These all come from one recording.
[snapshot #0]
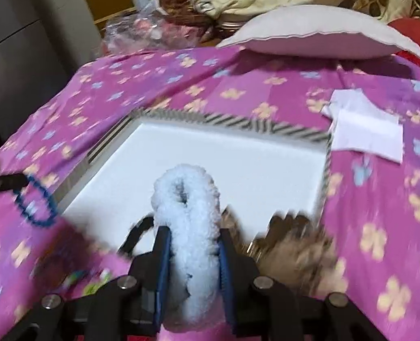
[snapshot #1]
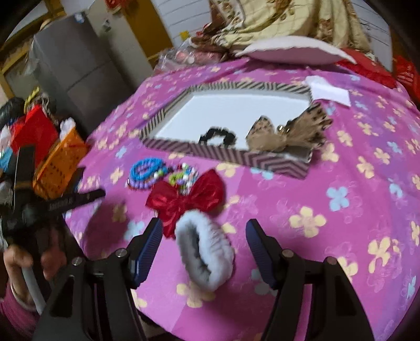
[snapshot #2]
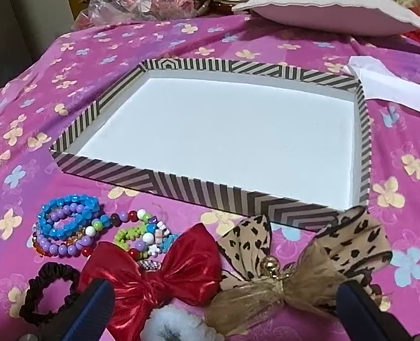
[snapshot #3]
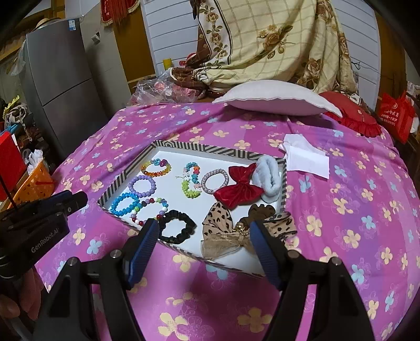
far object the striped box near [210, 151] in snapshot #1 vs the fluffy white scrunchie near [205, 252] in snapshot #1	The striped box.
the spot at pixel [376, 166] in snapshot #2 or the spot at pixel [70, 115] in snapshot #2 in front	The spot at pixel [376, 166] in snapshot #2.
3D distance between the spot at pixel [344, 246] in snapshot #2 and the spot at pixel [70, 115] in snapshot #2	424 millimetres.
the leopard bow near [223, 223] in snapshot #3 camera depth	229 millimetres.
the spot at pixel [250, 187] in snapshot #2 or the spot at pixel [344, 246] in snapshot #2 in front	The spot at pixel [344, 246] in snapshot #2.
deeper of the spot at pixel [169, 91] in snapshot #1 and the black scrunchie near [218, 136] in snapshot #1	The spot at pixel [169, 91] in snapshot #1.
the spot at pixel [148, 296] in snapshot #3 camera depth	182 millimetres.
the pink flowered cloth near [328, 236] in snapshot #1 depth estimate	133 millimetres.
